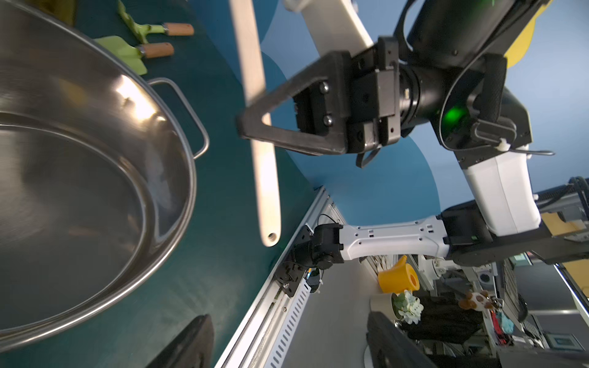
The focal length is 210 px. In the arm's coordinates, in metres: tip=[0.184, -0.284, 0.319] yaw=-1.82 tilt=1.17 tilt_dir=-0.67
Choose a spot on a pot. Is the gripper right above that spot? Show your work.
Pot: at (99, 171)
Spot straight below the gripper: (137, 317)
Offset right in the picture ≈ -0.107 m
Offset up in the picture ≈ 0.177 m
Picture right, in the arm's axes = (cos(yaw), sin(yaw)) = (cos(-1.82), sin(-1.82)) = (-0.247, -0.969)
Picture up, in the arm's axes = (-sin(yaw), cos(yaw)) = (0.969, -0.247)
Move = offset right × picture right + offset up × picture up = -0.107 × (-0.247, -0.969) + 0.177 × (0.969, -0.247) = (0.198, 0.060) m
Goal = tip + move = (0.184, -0.284) + (0.198, 0.060) = (0.382, -0.224) m
Length of the move = √(0.198² + 0.060²) = 0.207 m
Lined up (within 0.02 m)? 0.207 ≥ 0.02, so no
